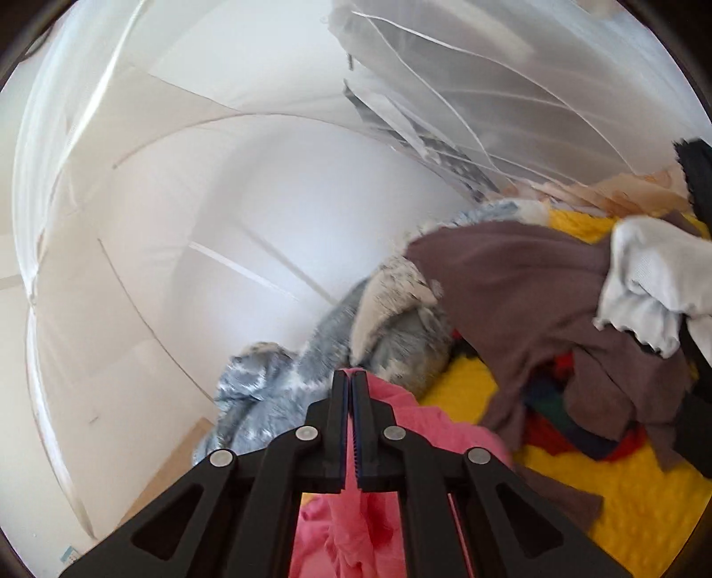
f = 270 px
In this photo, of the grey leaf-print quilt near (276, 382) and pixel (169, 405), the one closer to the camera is the grey leaf-print quilt near (276, 382).
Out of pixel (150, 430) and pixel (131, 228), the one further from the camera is pixel (150, 430).
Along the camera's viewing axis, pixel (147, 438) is one thousand seventy-nine millimetres out.
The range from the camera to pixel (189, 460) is one thousand one hundred seventy-six millimetres.
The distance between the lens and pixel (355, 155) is one thousand seventy-three millimetres.
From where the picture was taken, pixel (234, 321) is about one thousand two hundred seventy-three millimetres away.
